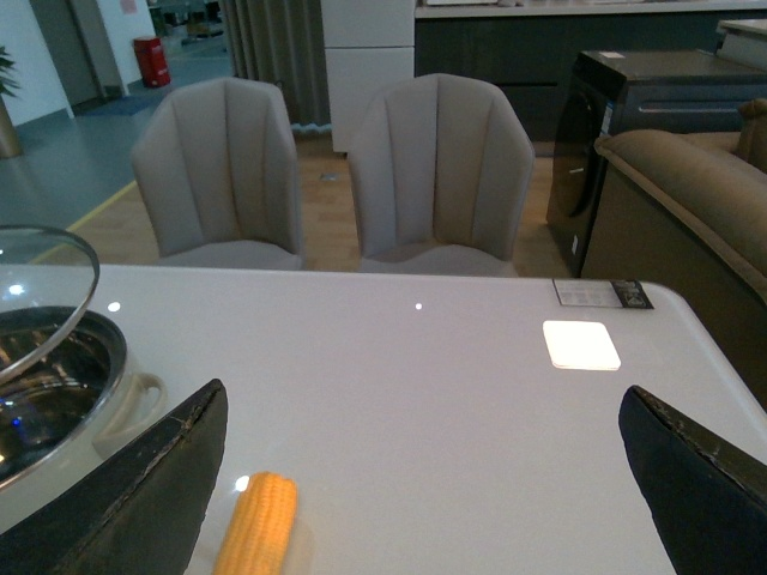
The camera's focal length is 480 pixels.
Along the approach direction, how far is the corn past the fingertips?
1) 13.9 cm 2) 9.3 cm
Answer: 1
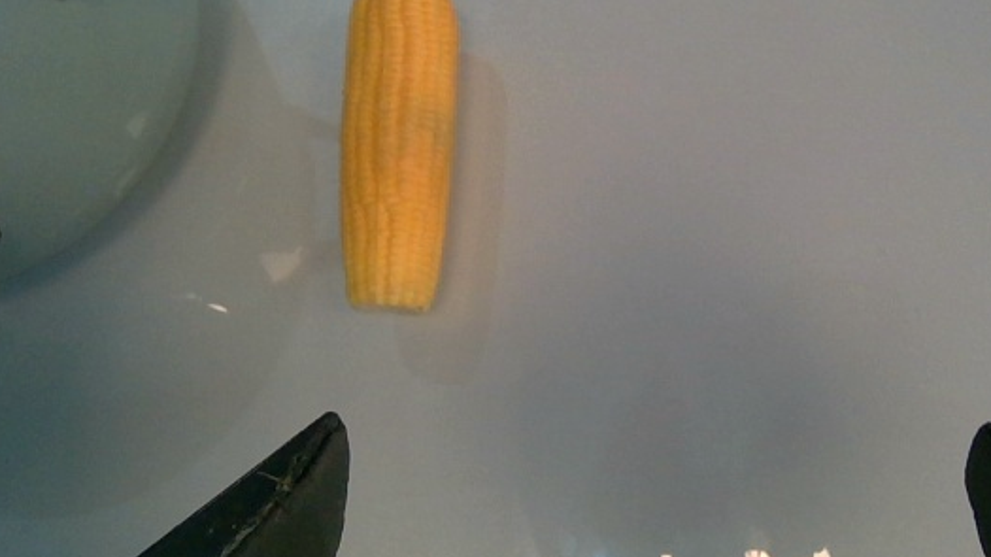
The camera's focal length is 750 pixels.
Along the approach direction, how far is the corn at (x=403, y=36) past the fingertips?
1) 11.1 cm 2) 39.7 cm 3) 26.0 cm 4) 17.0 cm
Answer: 3
